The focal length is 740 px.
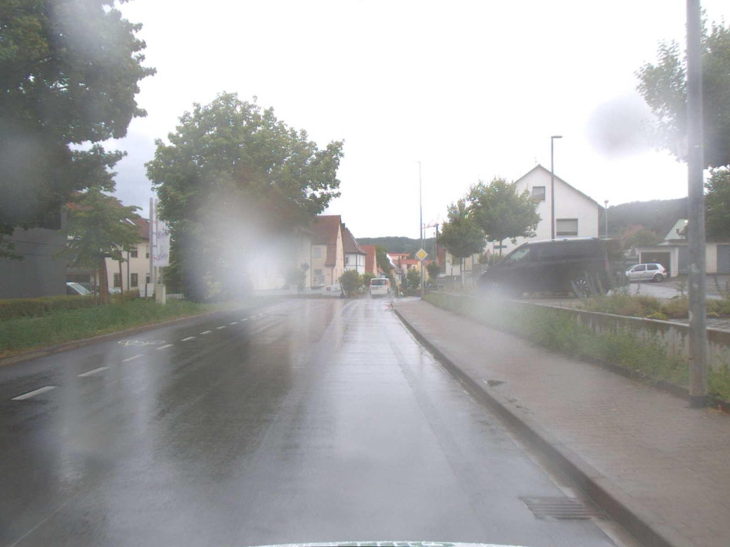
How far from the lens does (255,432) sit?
7.12 meters

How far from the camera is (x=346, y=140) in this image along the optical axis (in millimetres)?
43006

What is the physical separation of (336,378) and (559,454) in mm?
5008

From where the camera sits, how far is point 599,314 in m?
12.9

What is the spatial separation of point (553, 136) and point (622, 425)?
2297 centimetres

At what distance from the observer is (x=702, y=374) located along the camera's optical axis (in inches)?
297

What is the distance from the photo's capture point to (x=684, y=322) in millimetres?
11137

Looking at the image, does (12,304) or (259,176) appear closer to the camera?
(12,304)

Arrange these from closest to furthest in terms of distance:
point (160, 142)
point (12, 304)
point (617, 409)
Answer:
1. point (617, 409)
2. point (12, 304)
3. point (160, 142)

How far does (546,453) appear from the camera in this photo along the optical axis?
21.3 feet

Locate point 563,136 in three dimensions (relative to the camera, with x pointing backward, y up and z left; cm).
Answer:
(-2852, 504, -766)

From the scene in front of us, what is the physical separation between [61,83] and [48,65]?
48 centimetres

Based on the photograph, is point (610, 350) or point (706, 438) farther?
point (610, 350)

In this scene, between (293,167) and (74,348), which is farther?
(293,167)

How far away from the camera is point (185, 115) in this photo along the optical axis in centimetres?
4056

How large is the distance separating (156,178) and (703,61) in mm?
37136

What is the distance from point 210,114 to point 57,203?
1106 inches

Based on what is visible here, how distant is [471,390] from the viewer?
10002mm

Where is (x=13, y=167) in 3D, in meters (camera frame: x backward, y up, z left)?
(-11.63, 1.60, 5.58)

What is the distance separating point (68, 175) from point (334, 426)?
9086mm

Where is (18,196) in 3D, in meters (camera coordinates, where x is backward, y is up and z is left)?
(-11.89, 1.20, 5.62)

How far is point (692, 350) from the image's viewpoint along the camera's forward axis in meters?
9.36

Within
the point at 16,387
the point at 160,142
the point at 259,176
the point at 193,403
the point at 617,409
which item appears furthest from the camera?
the point at 160,142
